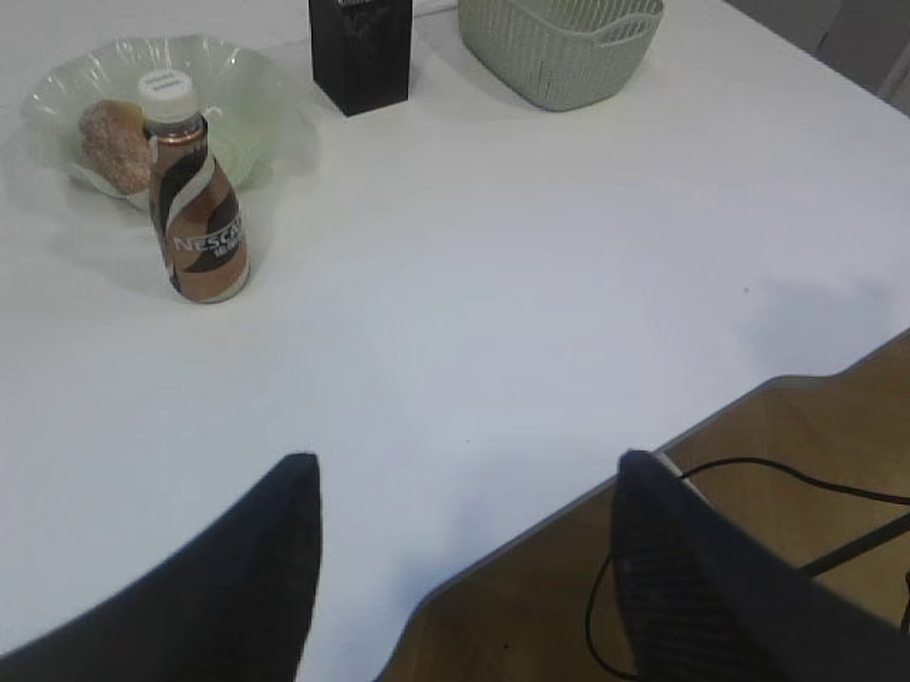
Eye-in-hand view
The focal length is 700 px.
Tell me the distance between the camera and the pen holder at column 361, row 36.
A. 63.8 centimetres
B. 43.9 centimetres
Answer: A
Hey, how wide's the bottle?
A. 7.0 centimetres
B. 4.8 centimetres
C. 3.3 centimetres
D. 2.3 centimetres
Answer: B
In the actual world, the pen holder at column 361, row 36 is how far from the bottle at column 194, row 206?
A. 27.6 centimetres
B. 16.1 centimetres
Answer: A
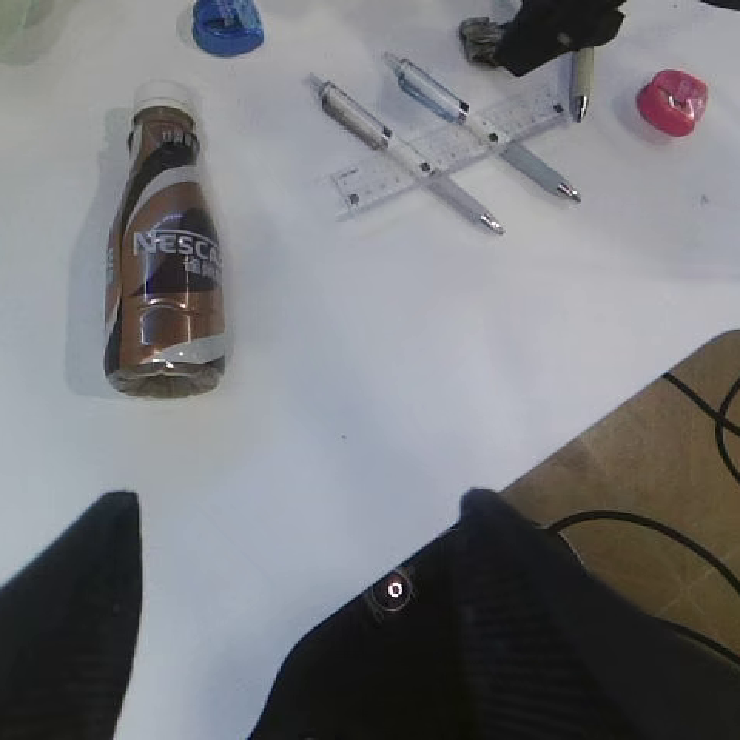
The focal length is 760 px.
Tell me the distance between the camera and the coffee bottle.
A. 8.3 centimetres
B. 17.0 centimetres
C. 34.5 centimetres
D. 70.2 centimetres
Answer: C
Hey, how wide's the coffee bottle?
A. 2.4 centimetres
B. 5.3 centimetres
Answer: B
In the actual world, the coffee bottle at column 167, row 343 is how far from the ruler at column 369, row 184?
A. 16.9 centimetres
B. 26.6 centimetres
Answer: A
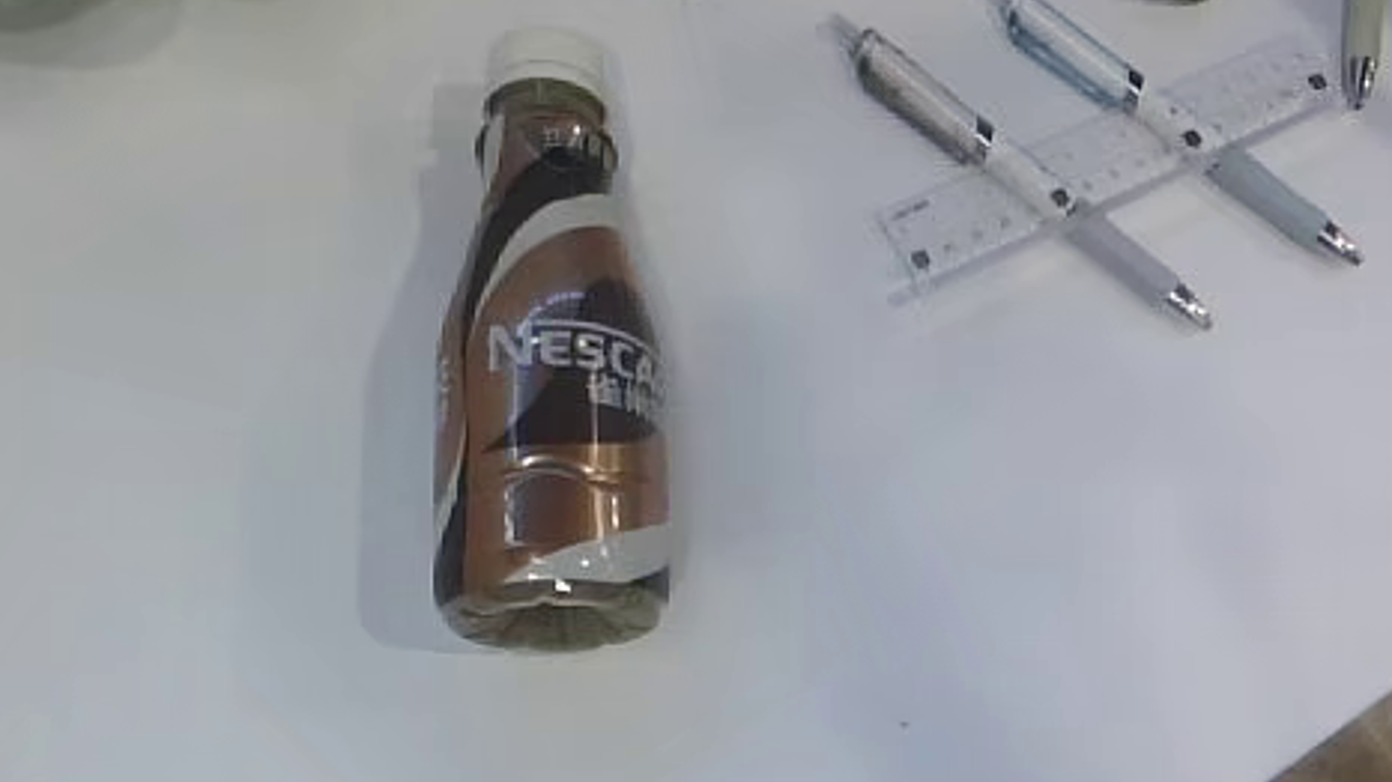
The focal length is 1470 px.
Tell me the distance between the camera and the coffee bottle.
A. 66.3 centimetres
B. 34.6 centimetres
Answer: B
